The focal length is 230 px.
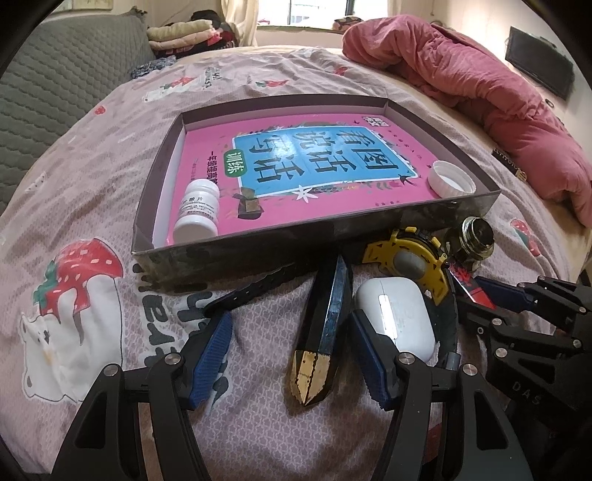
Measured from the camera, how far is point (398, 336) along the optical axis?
0.100 metres

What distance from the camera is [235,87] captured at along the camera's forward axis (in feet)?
1.144

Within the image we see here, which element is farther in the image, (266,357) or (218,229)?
(218,229)

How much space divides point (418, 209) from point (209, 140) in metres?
0.220

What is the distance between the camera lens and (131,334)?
99 millimetres

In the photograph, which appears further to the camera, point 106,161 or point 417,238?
point 106,161

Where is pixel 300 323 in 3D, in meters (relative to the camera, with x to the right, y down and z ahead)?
(0.004, 0.037, 0.117)

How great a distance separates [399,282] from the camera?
123mm

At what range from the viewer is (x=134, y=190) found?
0.177 metres

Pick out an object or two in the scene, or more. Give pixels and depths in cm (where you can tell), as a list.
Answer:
- shallow dark box [229,255]: 11.5 cm
- pink book [303,155]: 19.9 cm
- white pill bottle [197,212]: 11.9 cm
- brass ring fitting [473,236]
- white earbud case [398,315]: 10.9 cm
- white cap [451,177]: 18.5 cm

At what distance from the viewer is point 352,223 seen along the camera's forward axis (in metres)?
0.120

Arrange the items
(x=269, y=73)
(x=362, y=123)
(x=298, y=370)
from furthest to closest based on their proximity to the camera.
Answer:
(x=269, y=73) → (x=362, y=123) → (x=298, y=370)

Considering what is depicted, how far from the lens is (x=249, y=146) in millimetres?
211

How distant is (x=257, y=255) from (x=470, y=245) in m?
0.154

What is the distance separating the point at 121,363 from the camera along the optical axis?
8.8cm

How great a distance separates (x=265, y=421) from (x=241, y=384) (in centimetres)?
2.3

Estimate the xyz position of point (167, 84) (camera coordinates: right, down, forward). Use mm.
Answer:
(-336, -458, 421)

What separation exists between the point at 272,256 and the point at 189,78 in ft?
2.058
